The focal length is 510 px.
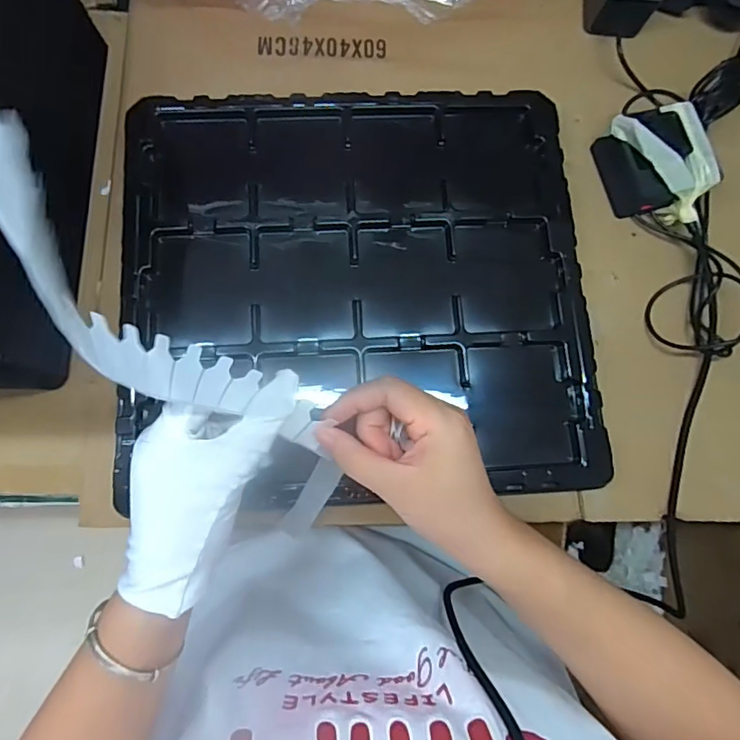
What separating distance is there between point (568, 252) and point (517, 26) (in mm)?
236

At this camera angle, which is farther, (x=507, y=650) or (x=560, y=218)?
(x=560, y=218)

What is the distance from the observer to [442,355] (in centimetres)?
41.8

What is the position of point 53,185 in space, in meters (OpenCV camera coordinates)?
(-0.263, -0.154, 0.396)

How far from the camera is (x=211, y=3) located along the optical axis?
441 millimetres

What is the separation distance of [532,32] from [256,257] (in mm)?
347

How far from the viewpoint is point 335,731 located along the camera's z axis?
27.1 centimetres

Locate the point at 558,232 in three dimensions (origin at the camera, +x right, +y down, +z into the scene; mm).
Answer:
(160, -120, 431)

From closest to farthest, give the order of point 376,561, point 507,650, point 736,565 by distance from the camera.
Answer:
1. point 507,650
2. point 376,561
3. point 736,565

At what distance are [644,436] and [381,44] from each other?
421 millimetres

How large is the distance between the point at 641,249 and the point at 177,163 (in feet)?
1.341

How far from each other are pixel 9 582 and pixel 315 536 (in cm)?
102.2

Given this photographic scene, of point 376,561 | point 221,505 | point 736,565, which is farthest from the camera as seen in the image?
point 736,565

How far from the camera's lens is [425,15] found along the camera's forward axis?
1.198ft

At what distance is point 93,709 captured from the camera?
319mm

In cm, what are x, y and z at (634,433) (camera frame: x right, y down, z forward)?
(21.7, 4.9, 43.8)

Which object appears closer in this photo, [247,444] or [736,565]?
[247,444]

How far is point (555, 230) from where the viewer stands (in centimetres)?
43.2

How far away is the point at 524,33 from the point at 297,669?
55.7 cm

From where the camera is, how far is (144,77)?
431 millimetres

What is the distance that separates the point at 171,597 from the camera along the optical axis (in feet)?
0.948

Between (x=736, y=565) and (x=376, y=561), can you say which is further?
(x=736, y=565)

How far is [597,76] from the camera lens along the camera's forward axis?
1.528 feet
